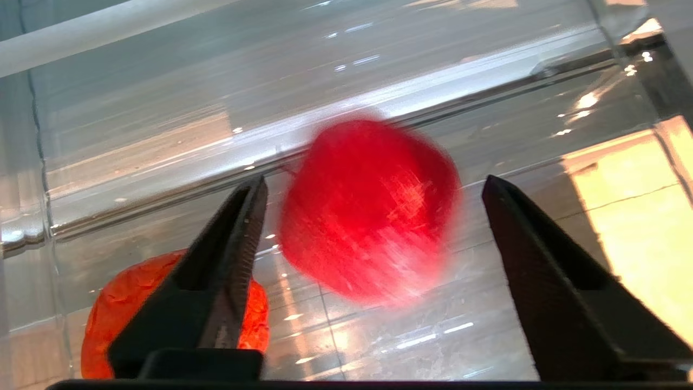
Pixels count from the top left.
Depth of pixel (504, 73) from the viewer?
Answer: 26.3cm
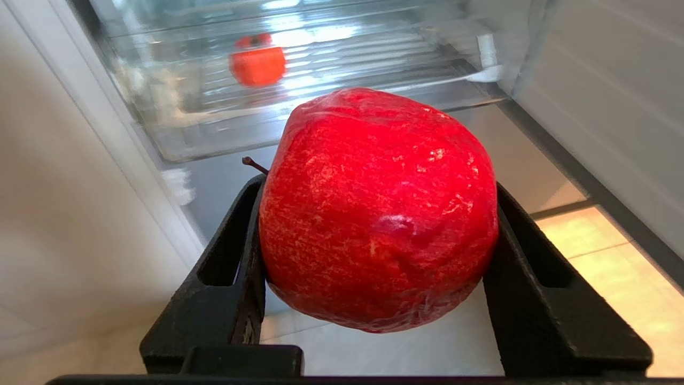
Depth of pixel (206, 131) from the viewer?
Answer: 41.7cm
